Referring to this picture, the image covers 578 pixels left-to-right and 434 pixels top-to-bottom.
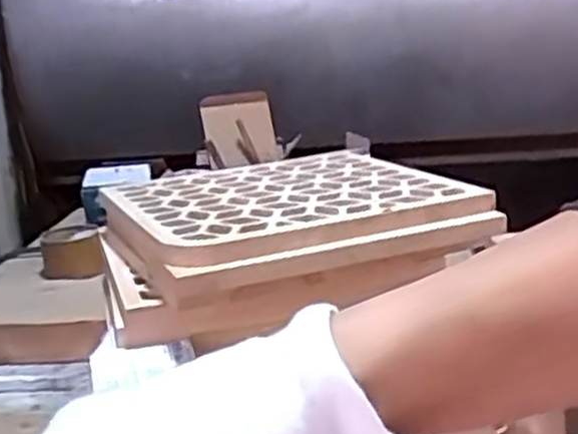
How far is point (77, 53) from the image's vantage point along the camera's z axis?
2673 mm

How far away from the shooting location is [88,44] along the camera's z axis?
263.8cm

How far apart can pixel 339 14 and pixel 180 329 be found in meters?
1.637

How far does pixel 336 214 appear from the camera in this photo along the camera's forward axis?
67.3 centimetres

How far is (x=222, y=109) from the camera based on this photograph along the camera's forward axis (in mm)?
1451

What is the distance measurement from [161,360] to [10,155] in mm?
2023

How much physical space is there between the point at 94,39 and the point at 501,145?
4.547ft

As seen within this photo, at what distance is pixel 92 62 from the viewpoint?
269.5 cm

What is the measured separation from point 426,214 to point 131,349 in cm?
26.7

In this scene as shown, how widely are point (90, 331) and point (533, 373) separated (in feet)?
2.713

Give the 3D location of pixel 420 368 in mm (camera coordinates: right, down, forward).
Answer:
(39, 44, 235)

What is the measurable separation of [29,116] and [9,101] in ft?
0.519

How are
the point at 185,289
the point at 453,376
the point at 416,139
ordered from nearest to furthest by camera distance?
1. the point at 453,376
2. the point at 185,289
3. the point at 416,139

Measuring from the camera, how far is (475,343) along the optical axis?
24.1 cm

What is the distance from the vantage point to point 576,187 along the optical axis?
2650 mm

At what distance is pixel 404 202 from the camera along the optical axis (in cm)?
69.8

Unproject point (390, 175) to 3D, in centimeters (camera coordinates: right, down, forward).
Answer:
(10.1, -4.1, 79.8)

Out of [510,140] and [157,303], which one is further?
[510,140]

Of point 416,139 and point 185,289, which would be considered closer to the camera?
point 185,289

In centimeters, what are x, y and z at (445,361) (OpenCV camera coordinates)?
(4.6, 4.3, 23.8)

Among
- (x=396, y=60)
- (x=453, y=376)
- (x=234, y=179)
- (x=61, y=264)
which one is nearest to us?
(x=453, y=376)

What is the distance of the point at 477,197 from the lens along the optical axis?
0.704 m

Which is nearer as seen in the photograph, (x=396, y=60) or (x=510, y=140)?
(x=396, y=60)
